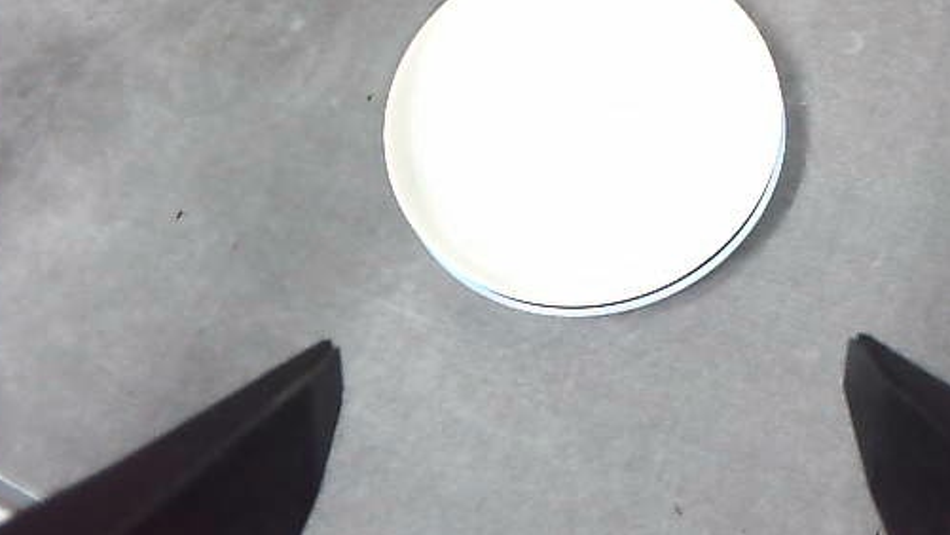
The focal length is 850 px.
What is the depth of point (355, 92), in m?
0.499
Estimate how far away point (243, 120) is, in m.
0.502
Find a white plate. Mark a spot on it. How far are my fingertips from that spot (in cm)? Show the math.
Where the fingertips would meet: at (600, 365), depth ~ 12.3 cm
White plate: at (584, 114), depth ~ 46.4 cm
Ahead = object depth - fingertip depth = 46.4 - 12.3 = 34.1 cm
Right of the fingertips ~ -0.6 cm
Down from the fingertips ~ -5.5 cm
Total distance = sqrt(ahead**2 + right**2 + down**2) = sqrt(34.1**2 + (-0.6)**2 + (-5.5)**2) = 34.5 cm
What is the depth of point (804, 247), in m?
0.416
